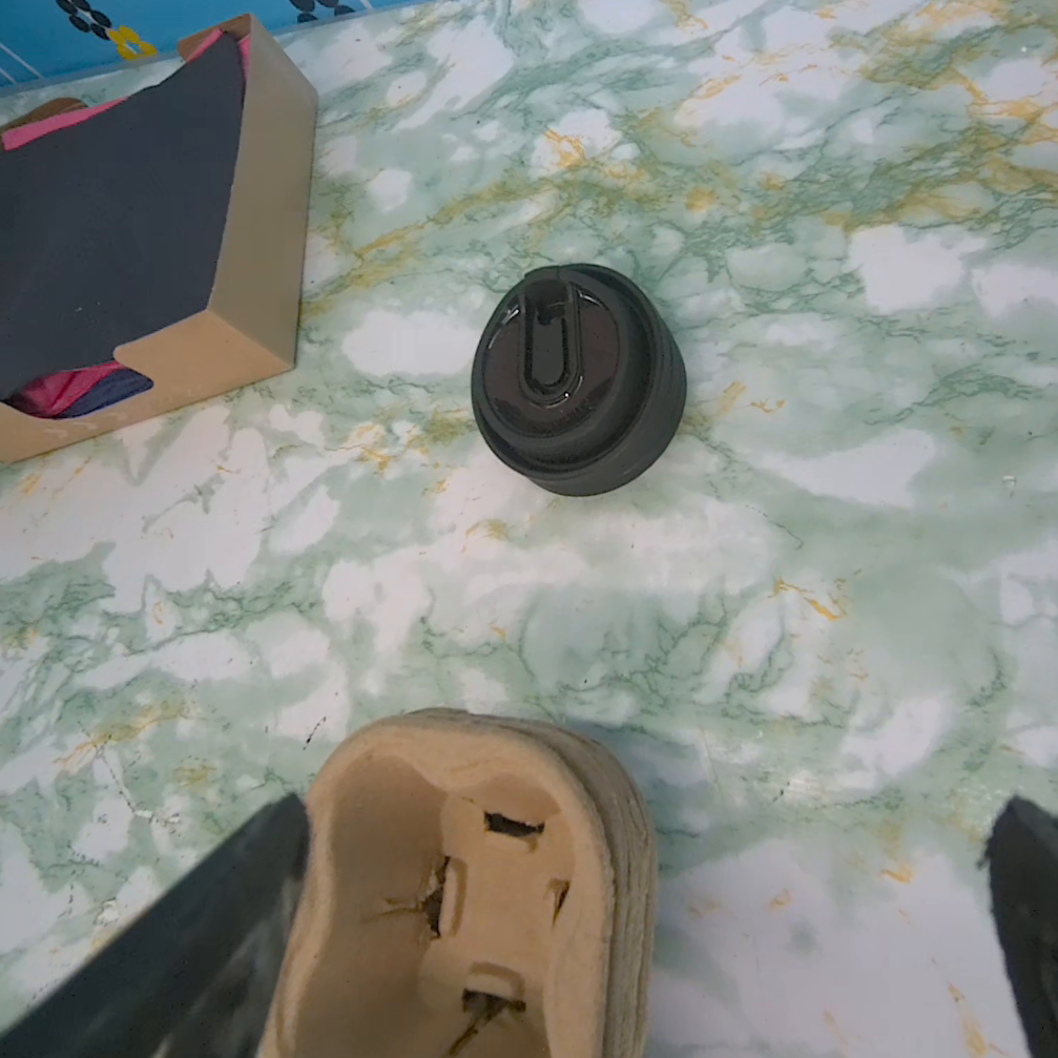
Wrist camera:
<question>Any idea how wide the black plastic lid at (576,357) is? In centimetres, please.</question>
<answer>8.8 cm.</answer>
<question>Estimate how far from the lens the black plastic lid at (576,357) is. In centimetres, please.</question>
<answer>27.9 cm.</answer>
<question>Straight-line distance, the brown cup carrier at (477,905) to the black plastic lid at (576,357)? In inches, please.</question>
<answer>7.1 in.</answer>
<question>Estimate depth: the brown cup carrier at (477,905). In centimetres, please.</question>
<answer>22.3 cm.</answer>
